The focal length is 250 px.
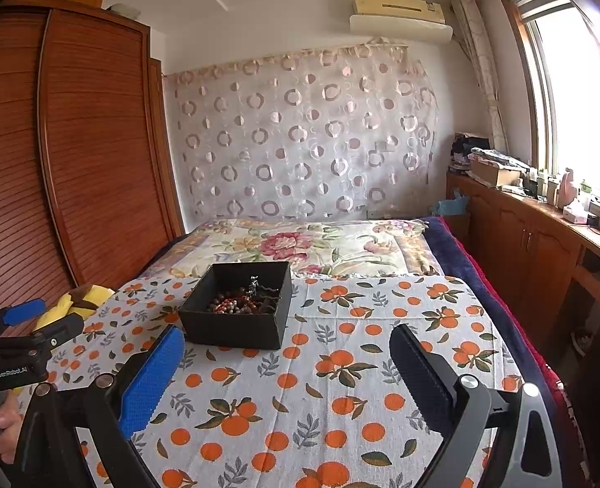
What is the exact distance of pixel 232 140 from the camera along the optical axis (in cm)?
205.7

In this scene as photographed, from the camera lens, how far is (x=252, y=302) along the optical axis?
33.4 centimetres

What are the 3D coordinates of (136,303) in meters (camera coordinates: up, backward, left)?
(-0.110, -0.400, 0.310)

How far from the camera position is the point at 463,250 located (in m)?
1.025

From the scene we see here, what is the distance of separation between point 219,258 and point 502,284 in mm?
1660

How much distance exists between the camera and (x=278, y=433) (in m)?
0.186

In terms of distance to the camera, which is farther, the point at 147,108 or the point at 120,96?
the point at 147,108

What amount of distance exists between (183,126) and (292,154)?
107.6 cm

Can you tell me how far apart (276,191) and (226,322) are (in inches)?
79.10

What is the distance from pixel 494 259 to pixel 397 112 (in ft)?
4.439

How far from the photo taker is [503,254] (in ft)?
3.950

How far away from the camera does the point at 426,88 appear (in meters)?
1.670

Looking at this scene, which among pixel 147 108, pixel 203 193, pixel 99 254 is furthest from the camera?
pixel 203 193

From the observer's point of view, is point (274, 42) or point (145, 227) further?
point (274, 42)

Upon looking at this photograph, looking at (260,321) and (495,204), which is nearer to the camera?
(260,321)

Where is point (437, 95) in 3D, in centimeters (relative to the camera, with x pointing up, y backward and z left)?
(128.6, -168.4, -119.5)

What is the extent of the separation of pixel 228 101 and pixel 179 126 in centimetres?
53.2

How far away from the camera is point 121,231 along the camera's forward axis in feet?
3.215

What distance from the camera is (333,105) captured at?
1.861 metres

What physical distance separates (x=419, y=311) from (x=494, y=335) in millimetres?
122

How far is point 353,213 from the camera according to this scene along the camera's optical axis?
7.248ft

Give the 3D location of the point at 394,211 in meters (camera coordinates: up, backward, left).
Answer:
(0.289, -2.130, -0.835)

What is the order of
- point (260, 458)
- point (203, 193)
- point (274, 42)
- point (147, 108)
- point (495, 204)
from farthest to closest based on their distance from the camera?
point (203, 193), point (274, 42), point (495, 204), point (147, 108), point (260, 458)
